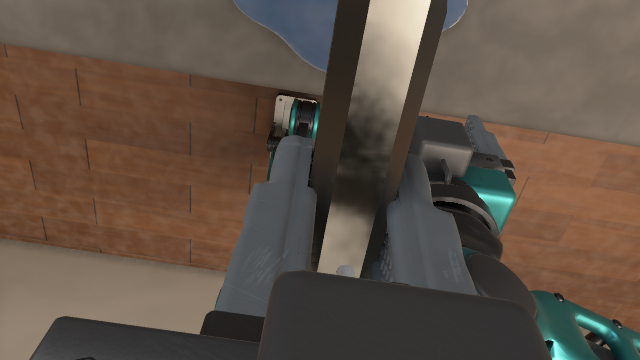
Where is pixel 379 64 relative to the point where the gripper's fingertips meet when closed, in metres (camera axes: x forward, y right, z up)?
(-0.054, 0.005, 0.025)

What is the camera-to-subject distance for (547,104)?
0.529m

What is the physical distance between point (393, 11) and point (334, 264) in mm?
69

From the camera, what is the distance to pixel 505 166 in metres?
0.327

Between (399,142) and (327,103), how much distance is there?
0.065ft

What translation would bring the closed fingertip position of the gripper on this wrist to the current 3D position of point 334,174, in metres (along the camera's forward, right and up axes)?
(-0.039, -0.005, 0.002)

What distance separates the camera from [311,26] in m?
0.483

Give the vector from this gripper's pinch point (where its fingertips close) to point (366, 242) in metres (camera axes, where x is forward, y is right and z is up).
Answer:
(-0.029, 0.004, -0.017)

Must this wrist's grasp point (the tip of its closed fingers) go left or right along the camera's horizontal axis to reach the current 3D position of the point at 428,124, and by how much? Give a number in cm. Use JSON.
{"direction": "right", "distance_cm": 5.8}

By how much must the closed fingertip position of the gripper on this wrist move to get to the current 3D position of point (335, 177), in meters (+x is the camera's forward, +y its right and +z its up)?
(-0.039, -0.005, 0.001)

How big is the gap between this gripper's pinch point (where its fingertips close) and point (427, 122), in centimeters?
15.2

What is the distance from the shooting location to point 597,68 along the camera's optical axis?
1.653 ft

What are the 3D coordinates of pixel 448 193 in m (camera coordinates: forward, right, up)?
(0.251, 0.067, -0.007)

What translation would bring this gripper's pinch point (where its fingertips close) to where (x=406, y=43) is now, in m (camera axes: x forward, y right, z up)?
(-0.057, 0.010, 0.029)

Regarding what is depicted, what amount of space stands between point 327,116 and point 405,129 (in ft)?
0.063

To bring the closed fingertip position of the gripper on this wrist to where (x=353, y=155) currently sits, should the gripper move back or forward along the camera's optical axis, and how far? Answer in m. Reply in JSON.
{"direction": "back", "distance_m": 0.042}

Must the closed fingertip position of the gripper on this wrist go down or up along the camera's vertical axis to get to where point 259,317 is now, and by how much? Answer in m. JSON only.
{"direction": "down", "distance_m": 0.025}

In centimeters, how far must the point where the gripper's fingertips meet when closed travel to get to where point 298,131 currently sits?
73.0

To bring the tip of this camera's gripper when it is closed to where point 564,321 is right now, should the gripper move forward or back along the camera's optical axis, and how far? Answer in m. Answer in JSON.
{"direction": "forward", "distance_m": 0.061}

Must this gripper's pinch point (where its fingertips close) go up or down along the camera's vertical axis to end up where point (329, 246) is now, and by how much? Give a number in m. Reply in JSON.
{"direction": "down", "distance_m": 0.018}
